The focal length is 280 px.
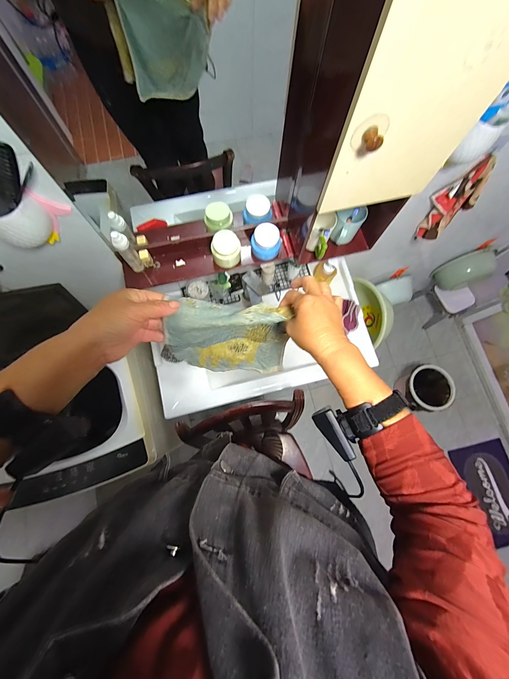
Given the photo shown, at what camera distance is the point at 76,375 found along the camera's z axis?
30.4 cm

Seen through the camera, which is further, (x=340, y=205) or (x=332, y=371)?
(x=340, y=205)

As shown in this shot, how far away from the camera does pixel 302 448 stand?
1384mm

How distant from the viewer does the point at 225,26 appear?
1.729 metres

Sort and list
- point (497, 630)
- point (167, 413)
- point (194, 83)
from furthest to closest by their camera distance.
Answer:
point (167, 413)
point (194, 83)
point (497, 630)

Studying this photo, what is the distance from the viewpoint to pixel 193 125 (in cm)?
122.3

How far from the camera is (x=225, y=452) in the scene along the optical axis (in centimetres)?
34.5

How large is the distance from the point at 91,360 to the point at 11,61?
6.809 feet

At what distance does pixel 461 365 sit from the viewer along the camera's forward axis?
6.347 ft

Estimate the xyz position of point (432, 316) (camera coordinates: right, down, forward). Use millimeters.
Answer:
(1257, -161, 1978)

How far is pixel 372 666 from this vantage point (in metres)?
0.146

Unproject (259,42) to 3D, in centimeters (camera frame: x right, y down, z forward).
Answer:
(3.1, -196.5, 184.8)

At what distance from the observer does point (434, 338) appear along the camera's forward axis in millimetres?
2078

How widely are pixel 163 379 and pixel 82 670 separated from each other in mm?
921

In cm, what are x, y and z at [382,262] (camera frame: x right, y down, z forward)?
(72.8, -43.5, 159.1)

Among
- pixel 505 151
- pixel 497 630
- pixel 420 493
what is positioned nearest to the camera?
pixel 497 630

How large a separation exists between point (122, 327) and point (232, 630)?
0.269 meters

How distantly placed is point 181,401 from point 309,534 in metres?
0.860

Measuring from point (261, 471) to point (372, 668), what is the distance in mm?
200

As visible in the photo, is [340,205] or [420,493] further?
[340,205]

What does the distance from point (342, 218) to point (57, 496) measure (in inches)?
48.67

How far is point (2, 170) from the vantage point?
478mm

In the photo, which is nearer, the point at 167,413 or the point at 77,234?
the point at 77,234
